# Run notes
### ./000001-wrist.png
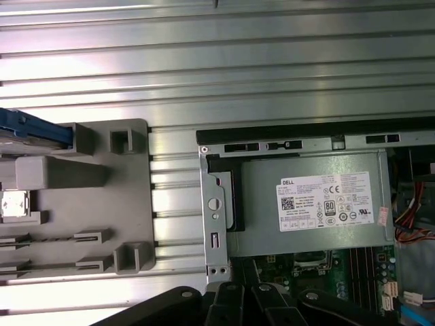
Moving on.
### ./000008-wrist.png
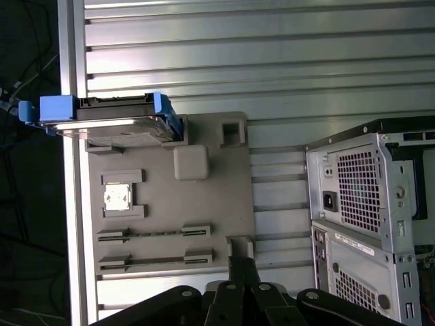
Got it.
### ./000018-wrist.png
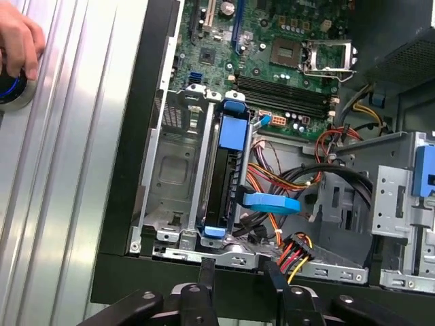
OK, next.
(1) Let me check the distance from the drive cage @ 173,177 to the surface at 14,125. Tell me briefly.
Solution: Estimated: 221 millimetres.
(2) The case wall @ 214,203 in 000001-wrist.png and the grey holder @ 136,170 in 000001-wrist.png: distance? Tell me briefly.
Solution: About 199 millimetres apart.
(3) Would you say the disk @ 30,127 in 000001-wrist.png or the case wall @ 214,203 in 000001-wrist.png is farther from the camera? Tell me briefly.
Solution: The disk lies farther out.
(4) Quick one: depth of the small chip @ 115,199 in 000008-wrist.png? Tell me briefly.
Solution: Looks like 344 millimetres.
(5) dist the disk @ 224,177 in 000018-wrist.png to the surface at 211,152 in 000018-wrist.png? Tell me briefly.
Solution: Straight line: 24 millimetres.
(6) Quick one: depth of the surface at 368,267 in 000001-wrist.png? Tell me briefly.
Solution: Roughly 350 millimetres.
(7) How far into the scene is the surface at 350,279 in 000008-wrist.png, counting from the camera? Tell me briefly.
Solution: Roughly 264 millimetres from the viewpoint.
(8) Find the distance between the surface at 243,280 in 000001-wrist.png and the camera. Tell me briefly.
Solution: 131 millimetres or so.
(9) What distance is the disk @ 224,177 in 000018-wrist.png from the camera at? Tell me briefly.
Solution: That's 227 millimetres.
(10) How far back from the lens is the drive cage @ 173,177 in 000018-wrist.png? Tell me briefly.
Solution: It's 374 millimetres away.
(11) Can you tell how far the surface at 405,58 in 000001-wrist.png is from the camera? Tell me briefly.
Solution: The surface at 405,58 in 000001-wrist.png sits about 382 millimetres away.
